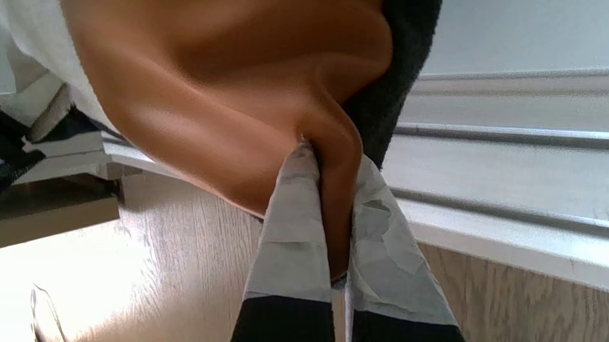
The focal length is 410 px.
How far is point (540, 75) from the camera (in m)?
0.203

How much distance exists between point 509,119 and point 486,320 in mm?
175

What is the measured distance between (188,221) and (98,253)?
0.445m

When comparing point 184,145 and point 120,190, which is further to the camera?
point 120,190

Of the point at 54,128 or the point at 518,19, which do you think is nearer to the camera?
the point at 518,19

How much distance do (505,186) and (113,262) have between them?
0.837 m

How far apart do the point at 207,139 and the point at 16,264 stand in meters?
1.952

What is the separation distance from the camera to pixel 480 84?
22.2cm

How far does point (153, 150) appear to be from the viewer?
176mm

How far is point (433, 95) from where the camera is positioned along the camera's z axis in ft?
0.791

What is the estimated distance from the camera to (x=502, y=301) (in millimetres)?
305

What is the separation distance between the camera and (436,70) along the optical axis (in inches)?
9.19

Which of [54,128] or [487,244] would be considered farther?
[54,128]

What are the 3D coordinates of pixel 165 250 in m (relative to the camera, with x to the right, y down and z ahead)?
(-0.230, 0.132, 0.672)

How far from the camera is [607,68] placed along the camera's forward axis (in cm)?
18.5

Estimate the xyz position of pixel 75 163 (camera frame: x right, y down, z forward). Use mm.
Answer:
(-319, -10, 563)

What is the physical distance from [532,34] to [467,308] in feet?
0.705

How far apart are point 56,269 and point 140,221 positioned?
713 mm

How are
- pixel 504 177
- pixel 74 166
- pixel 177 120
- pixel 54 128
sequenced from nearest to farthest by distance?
pixel 177 120 < pixel 504 177 < pixel 54 128 < pixel 74 166

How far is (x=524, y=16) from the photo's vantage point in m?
0.196

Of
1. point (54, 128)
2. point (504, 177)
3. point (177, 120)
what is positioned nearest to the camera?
point (177, 120)

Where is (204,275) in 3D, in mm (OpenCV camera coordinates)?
(-146, 154, 596)

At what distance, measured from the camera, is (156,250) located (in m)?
0.696
